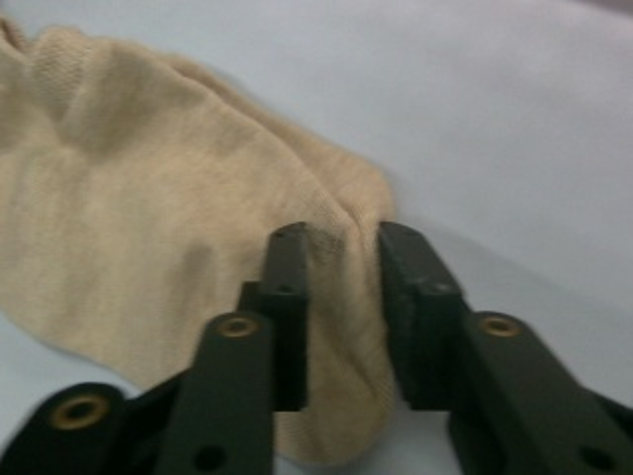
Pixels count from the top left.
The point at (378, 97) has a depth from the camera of 13.2 cm.
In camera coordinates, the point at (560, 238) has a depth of 11.0 cm.
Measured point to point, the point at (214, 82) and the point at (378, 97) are 5.1 cm apart.
